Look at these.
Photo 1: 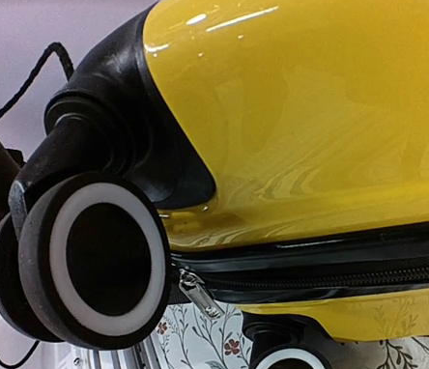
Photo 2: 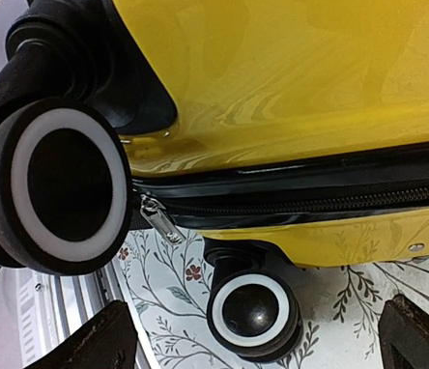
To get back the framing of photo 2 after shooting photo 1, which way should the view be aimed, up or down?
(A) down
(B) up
(A) down

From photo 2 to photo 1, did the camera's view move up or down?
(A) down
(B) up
(B) up

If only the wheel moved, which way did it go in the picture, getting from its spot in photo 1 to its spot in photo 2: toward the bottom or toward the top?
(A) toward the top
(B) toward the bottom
(A) toward the top

